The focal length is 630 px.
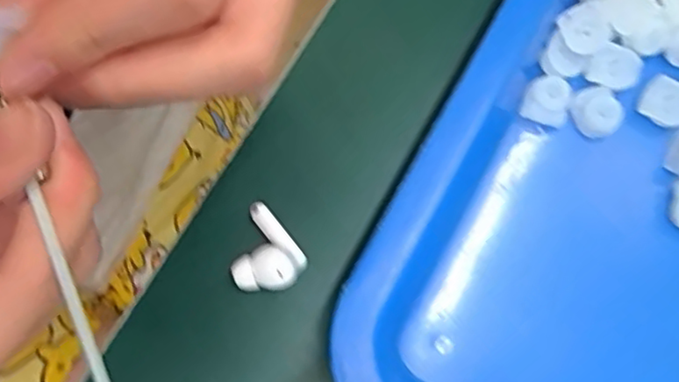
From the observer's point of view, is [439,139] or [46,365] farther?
[46,365]

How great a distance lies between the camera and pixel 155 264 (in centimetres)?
40.8

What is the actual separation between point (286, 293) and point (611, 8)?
163mm

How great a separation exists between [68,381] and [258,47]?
278 millimetres

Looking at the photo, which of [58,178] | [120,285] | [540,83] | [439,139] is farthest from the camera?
[120,285]

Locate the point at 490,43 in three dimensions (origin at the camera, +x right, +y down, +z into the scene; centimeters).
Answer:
(5.5, -5.3, 22.7)

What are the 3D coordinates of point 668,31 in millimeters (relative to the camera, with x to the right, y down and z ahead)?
(126, -61, 240)

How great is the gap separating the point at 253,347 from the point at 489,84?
12.9 cm

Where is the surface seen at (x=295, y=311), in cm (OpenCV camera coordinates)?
(-1.6, 4.3, 22.6)

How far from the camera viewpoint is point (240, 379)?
22.4cm

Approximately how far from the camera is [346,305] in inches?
7.66

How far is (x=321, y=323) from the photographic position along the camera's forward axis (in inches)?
8.81

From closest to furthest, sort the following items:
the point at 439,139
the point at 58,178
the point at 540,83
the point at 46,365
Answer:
the point at 58,178
the point at 439,139
the point at 540,83
the point at 46,365

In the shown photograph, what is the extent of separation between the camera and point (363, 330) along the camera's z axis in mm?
196

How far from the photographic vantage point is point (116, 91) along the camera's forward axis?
0.446ft

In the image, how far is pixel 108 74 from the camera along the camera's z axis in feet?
0.44

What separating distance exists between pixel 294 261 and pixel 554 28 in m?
0.13

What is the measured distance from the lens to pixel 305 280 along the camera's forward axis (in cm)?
22.6

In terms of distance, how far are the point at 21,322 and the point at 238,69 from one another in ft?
0.24

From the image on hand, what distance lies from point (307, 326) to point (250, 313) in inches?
0.85

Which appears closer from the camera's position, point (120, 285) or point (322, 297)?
point (322, 297)

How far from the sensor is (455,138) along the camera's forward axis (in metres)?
0.22

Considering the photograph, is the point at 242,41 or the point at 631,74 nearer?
the point at 242,41
